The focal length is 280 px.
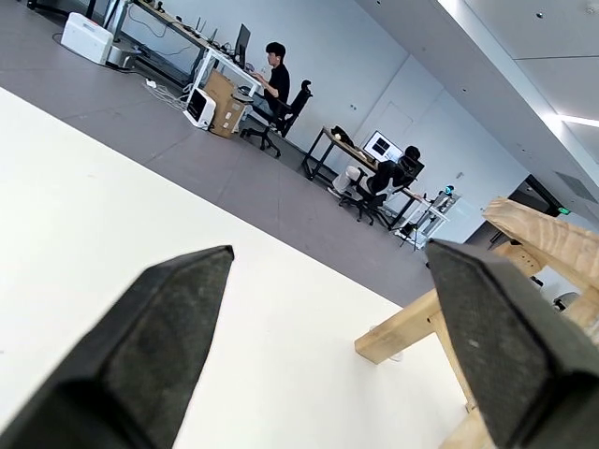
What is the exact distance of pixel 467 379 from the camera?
0.074 meters

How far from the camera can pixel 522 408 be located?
54 mm

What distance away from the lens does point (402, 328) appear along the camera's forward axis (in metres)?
0.370

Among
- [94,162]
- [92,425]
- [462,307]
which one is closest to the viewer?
[92,425]

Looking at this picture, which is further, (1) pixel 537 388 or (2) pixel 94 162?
(2) pixel 94 162

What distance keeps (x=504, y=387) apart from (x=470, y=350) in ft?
0.041

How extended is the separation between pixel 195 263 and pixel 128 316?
23mm

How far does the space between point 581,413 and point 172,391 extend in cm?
8.0

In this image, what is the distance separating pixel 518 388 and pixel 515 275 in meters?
0.024

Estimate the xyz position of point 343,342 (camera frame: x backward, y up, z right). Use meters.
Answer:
(-0.404, -0.147, 0.047)

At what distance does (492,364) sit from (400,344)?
34.6 cm

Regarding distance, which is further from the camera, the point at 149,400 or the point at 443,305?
the point at 443,305

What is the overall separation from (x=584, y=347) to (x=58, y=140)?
1.808 ft

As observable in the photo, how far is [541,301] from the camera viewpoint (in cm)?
5.9

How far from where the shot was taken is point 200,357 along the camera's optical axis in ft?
0.261

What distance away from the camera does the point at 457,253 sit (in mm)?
79

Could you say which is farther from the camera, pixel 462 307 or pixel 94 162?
pixel 94 162

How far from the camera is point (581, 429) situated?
0.151 feet

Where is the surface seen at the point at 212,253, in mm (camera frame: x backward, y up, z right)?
(-90, -4, -31)

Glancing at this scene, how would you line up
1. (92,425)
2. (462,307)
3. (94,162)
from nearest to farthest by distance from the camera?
1. (92,425)
2. (462,307)
3. (94,162)

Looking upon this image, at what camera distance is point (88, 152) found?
0.415m

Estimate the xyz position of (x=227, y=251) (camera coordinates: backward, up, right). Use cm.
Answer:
(-9.9, -0.4, -2.9)

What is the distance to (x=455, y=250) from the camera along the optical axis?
8.1 centimetres
